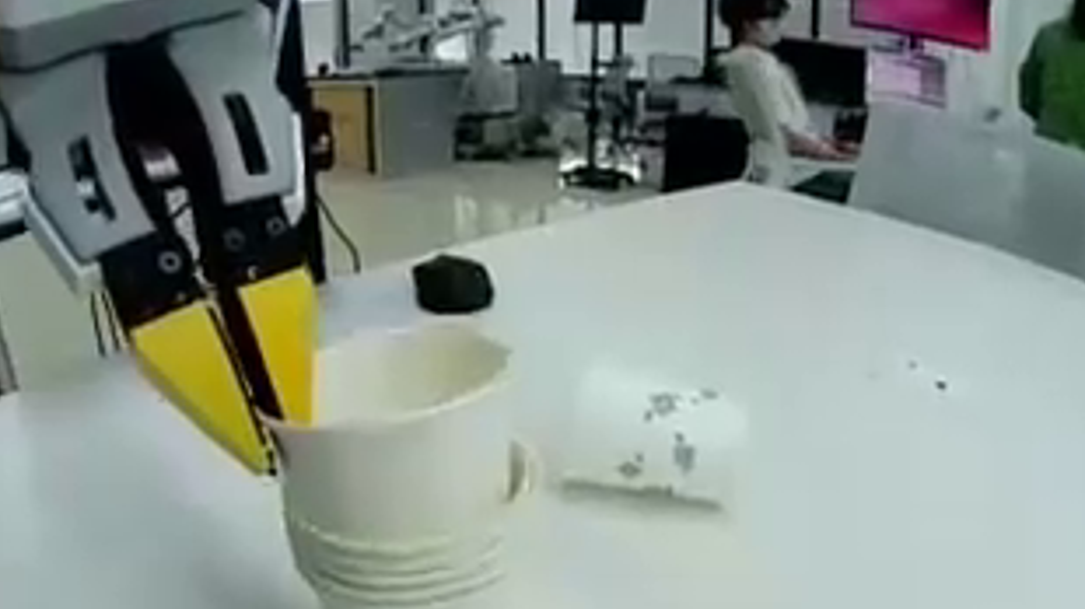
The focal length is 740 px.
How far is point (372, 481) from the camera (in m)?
0.172
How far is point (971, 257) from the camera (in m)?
0.814
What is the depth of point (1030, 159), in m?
0.806
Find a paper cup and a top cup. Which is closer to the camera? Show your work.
Paper cup: pixel (649, 439), depth ≈ 33.8 cm
Top cup: pixel (407, 449), depth ≈ 16.9 cm
Depths: 16.9 < 33.8
Answer: top cup
